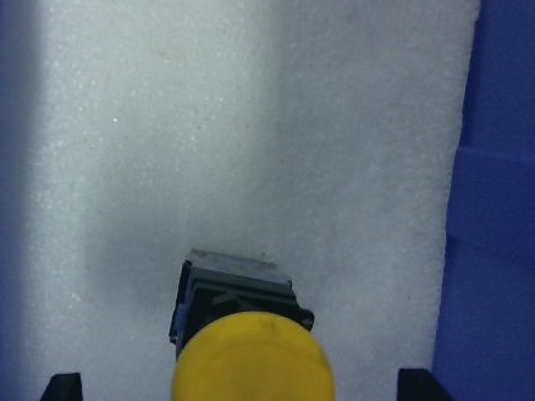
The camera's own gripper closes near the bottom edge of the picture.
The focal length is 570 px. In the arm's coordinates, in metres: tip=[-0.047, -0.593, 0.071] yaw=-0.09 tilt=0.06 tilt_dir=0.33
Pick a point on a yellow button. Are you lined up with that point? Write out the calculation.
Yellow button: at (253, 375)
Spot straight below the gripper: (236, 391)
Offset right in the image ≈ 0.001 m
Offset up in the image ≈ 0.017 m
Image right, in the arm's axes = (cos(yaw), sin(yaw)) = (cos(-0.09), sin(-0.09)) = (0.996, -0.090)
Image up, in the arm's axes = (-sin(yaw), cos(yaw)) = (0.090, 0.996)
Move = offset right · image right + offset up · image up = 0.001 · (0.996, -0.090) + 0.017 · (0.090, 0.996) = (0.003, 0.017) m
Target = tip + move = (-0.047, -0.593) + (0.003, 0.017) = (-0.044, -0.576) m
Distance to move = √(0.003² + 0.017²) = 0.017 m
Lined up (within 0.02 m)? 0.017 < 0.02, so yes
